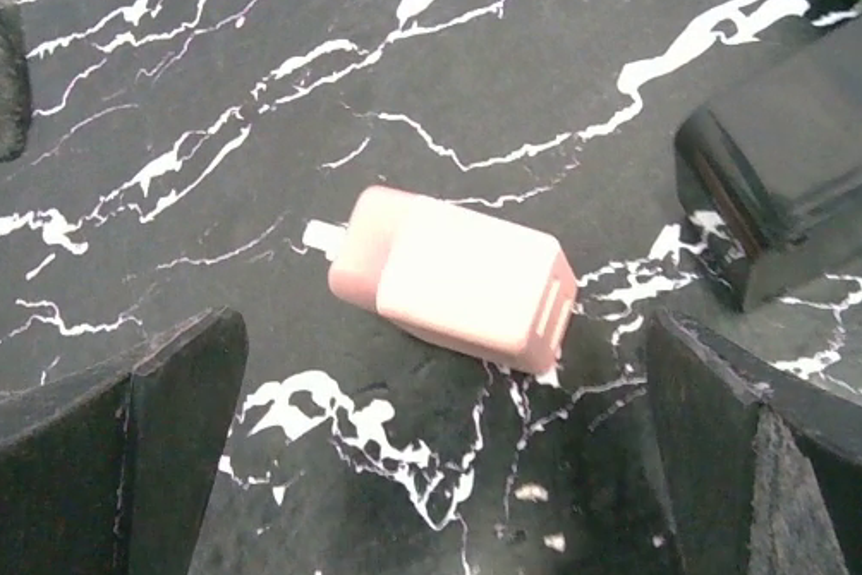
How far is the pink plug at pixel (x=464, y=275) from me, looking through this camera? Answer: 14.9 centimeters
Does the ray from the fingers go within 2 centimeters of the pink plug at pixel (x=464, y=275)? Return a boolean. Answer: True
